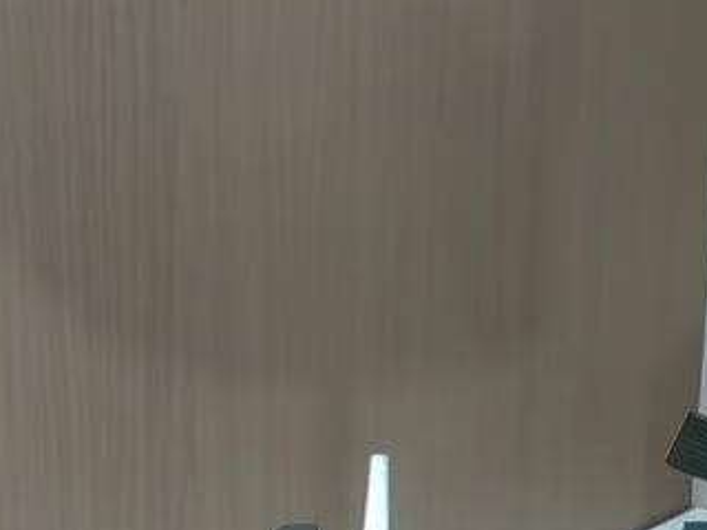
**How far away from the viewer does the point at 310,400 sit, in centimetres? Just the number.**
49.2

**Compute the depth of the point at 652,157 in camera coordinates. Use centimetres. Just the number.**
70.6

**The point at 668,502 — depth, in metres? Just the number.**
0.790

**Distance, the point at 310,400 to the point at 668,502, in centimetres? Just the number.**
46.6

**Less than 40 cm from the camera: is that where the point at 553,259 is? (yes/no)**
No.

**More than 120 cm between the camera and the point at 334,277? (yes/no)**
No.

